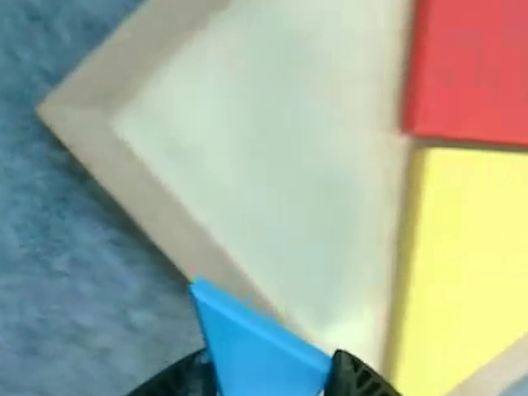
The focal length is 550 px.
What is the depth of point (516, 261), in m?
0.126
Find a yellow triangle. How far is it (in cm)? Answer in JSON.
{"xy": [511, 231], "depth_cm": 12.4}
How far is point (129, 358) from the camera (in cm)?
14.1
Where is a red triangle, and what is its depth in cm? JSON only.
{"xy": [524, 55], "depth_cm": 11.8}
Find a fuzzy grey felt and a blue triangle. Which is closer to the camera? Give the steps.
Fuzzy grey felt: at (16, 304), depth ≈ 13.8 cm
Blue triangle: at (272, 374), depth ≈ 11.3 cm
Depths: 11.3 < 13.8
Closer: blue triangle
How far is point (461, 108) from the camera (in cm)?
12.0
